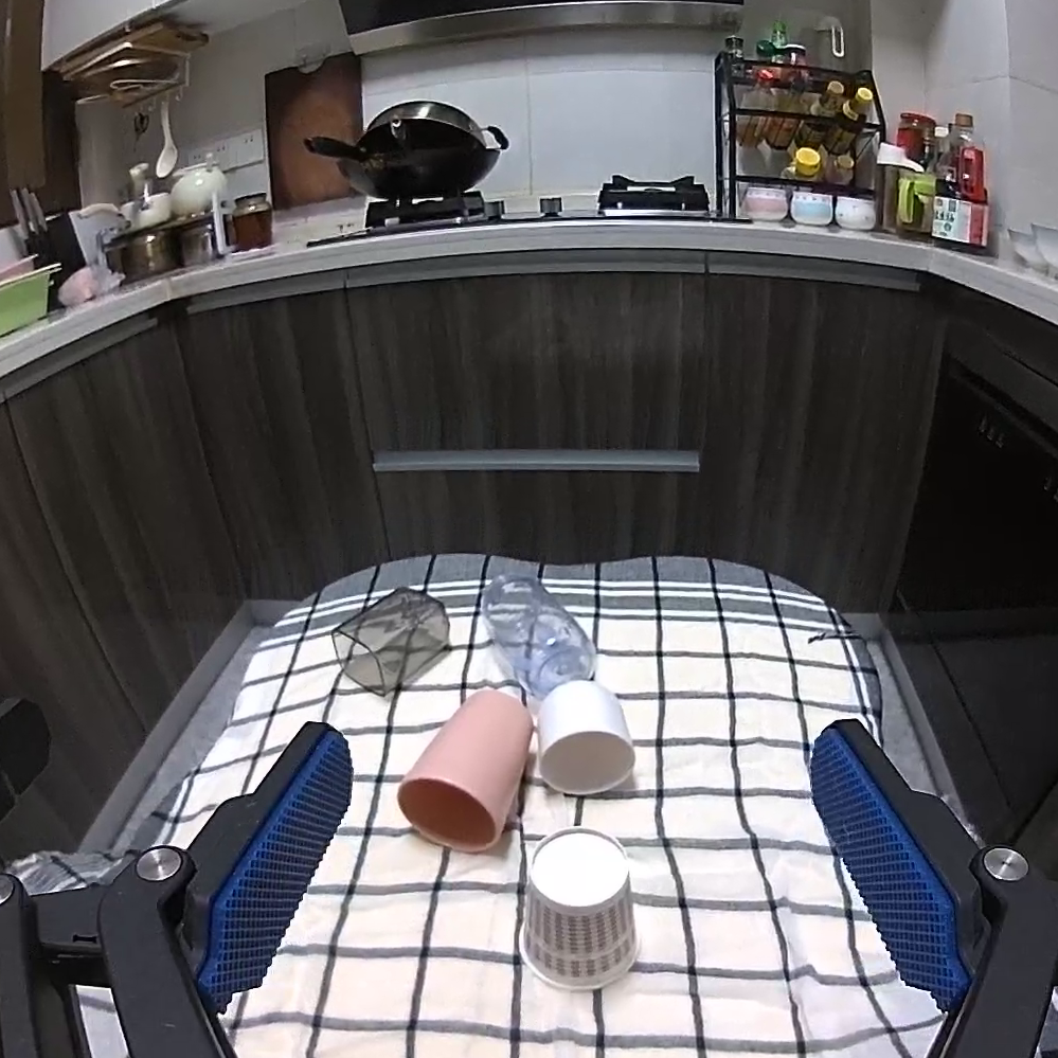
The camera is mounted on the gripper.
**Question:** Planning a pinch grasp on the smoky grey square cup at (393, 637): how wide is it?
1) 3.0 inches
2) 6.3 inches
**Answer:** 1

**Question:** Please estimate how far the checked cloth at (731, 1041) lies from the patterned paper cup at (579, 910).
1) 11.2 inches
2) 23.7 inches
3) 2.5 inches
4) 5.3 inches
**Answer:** 4

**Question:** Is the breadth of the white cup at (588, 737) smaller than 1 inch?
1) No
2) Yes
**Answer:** 1

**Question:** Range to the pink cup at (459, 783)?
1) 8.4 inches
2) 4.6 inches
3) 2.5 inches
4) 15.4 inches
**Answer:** 4

